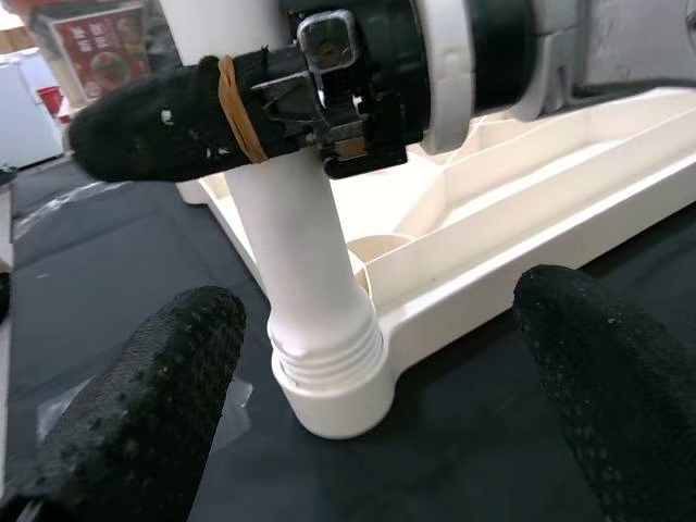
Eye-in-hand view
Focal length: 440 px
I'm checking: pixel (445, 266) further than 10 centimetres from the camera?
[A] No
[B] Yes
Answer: B
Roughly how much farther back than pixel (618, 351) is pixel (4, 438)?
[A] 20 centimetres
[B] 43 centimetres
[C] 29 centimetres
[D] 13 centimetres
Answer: A
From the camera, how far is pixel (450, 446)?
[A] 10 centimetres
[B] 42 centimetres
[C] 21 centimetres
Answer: C
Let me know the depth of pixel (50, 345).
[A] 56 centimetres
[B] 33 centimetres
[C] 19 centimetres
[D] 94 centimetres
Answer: B
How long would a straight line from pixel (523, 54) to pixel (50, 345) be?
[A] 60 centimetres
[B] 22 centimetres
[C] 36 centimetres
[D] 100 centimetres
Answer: C
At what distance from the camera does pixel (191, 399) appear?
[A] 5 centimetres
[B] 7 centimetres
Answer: B
